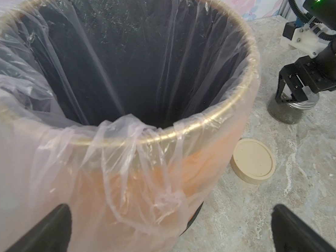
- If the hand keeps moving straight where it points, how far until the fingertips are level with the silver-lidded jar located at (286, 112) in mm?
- 313 millimetres
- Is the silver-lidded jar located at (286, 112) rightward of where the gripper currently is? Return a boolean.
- true
